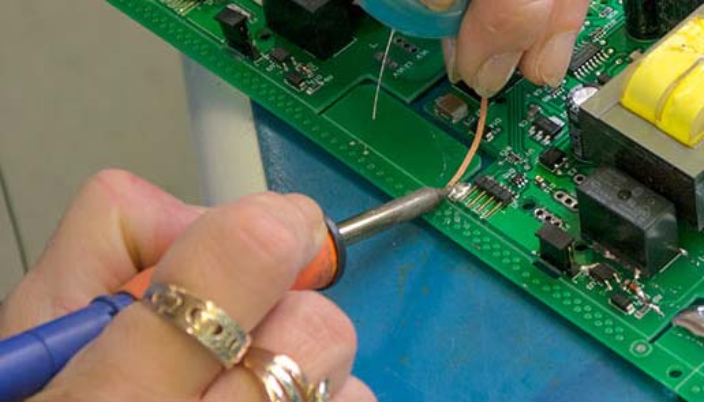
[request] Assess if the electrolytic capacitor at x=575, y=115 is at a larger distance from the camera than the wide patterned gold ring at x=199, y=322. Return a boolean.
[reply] True
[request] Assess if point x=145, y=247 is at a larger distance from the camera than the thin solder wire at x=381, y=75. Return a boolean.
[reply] False
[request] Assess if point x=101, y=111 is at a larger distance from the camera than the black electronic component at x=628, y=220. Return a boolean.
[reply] True
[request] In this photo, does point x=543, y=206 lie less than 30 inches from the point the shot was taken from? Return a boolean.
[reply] True
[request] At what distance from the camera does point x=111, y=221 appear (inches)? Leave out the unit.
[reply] 16.2
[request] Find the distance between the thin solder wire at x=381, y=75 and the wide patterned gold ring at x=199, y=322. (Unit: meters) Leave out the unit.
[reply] 0.162
